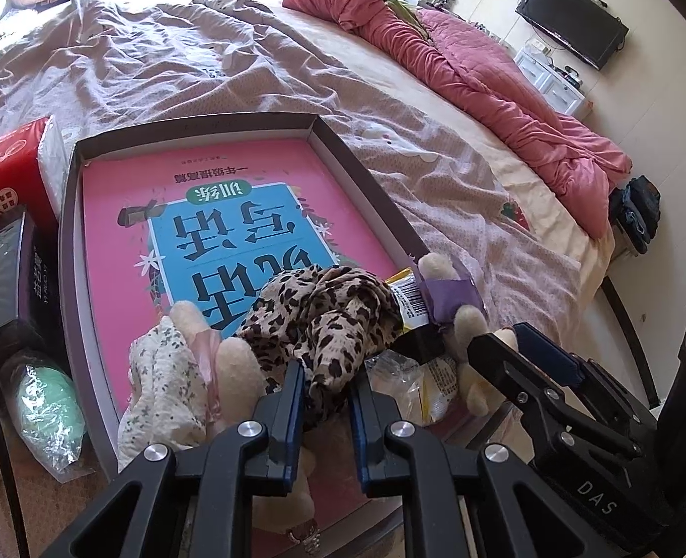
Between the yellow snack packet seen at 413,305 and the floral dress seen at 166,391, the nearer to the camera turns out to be the floral dress.
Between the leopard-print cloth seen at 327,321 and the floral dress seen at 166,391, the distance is 0.061 metres.
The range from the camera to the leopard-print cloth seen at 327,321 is 0.110 metres.
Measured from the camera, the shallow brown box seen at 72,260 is 0.125 metres away.
